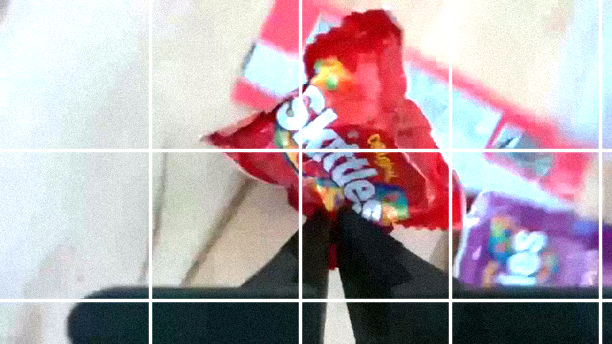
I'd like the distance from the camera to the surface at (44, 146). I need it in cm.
11.9cm.
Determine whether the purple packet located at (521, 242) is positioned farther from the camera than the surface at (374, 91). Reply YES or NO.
YES.
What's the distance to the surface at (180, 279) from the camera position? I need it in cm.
12.6cm.
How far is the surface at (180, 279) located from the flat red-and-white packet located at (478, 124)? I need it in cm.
14.7cm.
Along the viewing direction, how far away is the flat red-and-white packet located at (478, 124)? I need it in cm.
14.1cm.
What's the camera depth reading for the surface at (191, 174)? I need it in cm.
12.6cm.
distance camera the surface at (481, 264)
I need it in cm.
13.3cm.
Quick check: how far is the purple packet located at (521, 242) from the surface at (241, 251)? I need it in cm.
12.2cm.
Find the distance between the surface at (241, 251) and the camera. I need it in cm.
12.8cm.
